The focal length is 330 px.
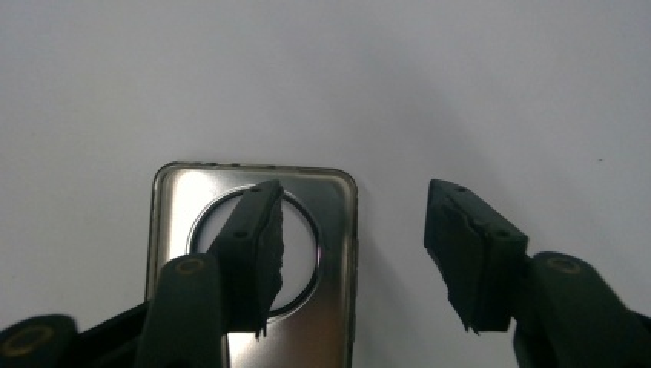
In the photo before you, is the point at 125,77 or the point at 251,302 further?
the point at 125,77

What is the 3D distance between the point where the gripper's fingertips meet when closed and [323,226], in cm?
3.2

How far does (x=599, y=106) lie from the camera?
0.16 m

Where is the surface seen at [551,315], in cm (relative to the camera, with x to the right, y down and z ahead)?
(3.7, 2.1, 5.4)

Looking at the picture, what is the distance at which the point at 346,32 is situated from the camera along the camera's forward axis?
154 mm

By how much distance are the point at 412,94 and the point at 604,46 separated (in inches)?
3.93

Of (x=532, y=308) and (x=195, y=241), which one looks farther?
(x=195, y=241)

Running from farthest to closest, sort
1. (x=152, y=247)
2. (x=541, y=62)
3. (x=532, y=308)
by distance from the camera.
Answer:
(x=541, y=62)
(x=152, y=247)
(x=532, y=308)

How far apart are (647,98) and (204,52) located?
0.688ft

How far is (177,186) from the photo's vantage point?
13.7cm

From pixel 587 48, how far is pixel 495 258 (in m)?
0.15

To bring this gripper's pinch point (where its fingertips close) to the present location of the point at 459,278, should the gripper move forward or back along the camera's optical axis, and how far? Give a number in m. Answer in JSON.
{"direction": "back", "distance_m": 0.032}

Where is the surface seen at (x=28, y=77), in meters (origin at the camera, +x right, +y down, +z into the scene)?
(-0.128, -0.046, 0.143)

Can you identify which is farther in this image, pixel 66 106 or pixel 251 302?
pixel 66 106

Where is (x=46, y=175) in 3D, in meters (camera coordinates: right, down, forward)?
(-0.117, -0.003, 0.139)

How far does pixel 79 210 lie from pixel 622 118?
0.25 m

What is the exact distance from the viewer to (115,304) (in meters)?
0.14

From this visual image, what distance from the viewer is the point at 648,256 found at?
0.497ft

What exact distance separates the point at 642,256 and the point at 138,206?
225 mm

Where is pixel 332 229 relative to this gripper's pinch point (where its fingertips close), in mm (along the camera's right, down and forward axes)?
(-6, 13, 29)

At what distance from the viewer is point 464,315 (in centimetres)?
7.7

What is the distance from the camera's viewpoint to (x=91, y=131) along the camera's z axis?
142mm

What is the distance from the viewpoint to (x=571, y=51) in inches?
6.30

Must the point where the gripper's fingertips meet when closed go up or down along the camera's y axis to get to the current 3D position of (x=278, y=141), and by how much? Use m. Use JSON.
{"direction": "up", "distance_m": 0.025}

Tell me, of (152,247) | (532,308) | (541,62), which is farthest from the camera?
(541,62)

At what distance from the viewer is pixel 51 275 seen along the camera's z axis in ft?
0.45

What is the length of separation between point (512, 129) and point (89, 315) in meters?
0.20
